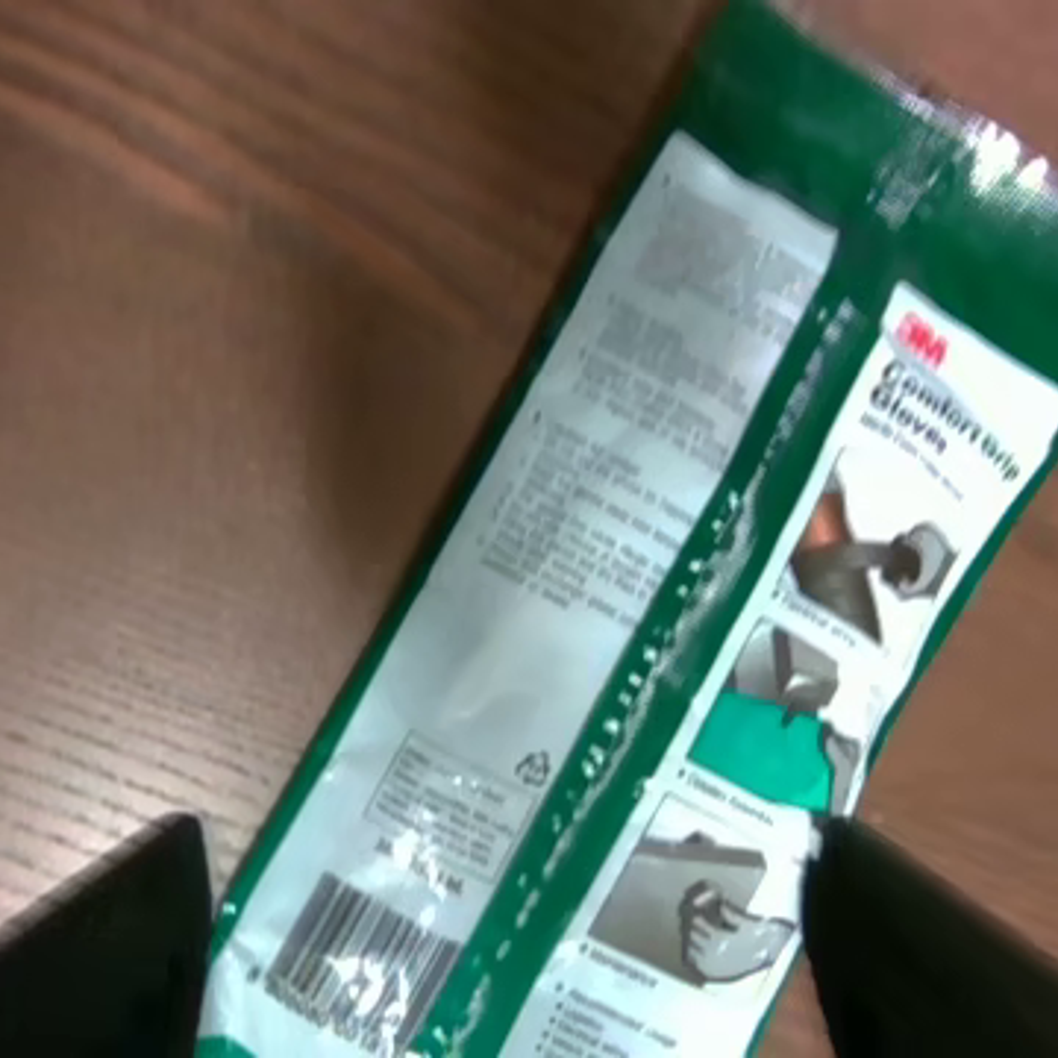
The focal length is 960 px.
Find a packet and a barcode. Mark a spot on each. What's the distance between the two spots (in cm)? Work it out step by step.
Packet: at (850, 310), depth ~ 23.7 cm
Barcode: at (360, 968), depth ~ 21.7 cm
Gap in the image plane ~ 19.5 cm
Depth gap = 23.7 - 21.7 = 2.0 cm
Straight-line distance = sqrt(gap in the image plane**2 + depth gap**2) = sqrt(19.5**2 + 2.0**2) = 19.6 cm
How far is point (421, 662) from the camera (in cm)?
22.1
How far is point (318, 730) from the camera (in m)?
0.226
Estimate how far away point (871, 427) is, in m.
0.236
